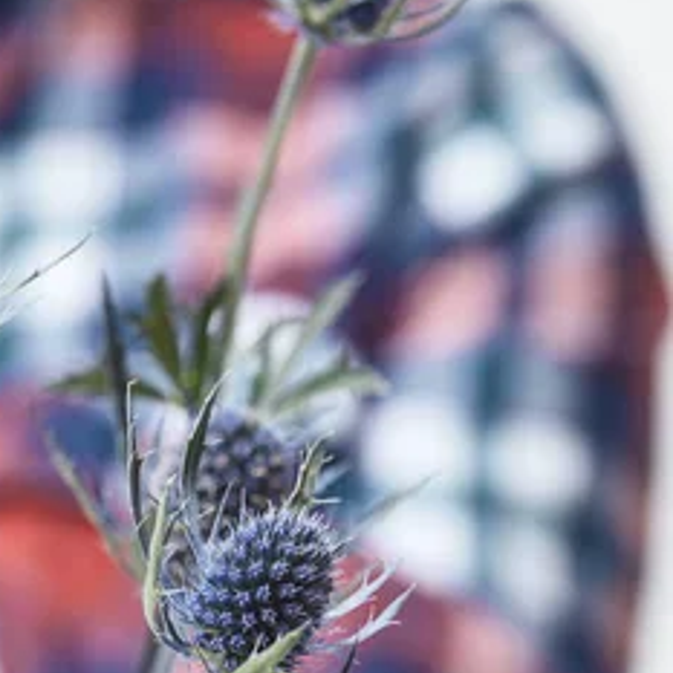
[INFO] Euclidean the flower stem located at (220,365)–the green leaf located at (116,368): 0.8 inches
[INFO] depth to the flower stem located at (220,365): 22.2 inches
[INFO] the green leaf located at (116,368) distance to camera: 22.0 inches
